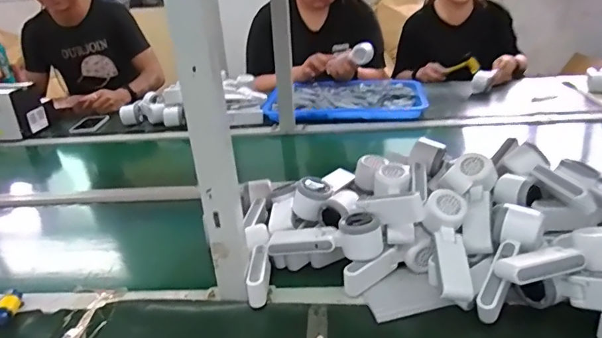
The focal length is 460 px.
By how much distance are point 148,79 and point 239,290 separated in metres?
1.29

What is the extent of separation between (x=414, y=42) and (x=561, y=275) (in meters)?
1.48

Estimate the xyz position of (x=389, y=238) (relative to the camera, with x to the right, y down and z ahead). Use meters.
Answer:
(0.129, 0.102, 0.673)

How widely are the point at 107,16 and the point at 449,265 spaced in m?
1.61

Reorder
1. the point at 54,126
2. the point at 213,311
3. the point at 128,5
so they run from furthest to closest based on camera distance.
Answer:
the point at 128,5, the point at 54,126, the point at 213,311

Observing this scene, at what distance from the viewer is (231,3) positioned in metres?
2.51

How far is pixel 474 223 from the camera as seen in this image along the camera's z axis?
68.0 cm

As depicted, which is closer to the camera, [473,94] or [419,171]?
[419,171]

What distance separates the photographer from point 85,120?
1.47 meters

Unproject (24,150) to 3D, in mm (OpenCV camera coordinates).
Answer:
(-832, -55, 1396)

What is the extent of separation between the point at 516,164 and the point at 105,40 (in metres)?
1.56

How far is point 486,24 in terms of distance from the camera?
1761 millimetres

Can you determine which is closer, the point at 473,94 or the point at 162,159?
the point at 473,94

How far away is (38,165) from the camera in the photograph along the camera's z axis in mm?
1431

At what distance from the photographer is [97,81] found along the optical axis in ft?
5.92

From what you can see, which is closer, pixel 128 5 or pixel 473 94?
pixel 473 94

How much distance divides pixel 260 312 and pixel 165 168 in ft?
5.96

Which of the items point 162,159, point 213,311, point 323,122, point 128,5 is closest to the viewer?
point 213,311

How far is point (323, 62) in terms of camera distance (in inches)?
58.17

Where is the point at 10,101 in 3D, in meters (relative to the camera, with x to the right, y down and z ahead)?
(-0.810, -0.190, 1.295)

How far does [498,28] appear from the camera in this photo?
5.744 ft

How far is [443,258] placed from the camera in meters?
0.62

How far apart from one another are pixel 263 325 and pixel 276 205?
0.807 ft
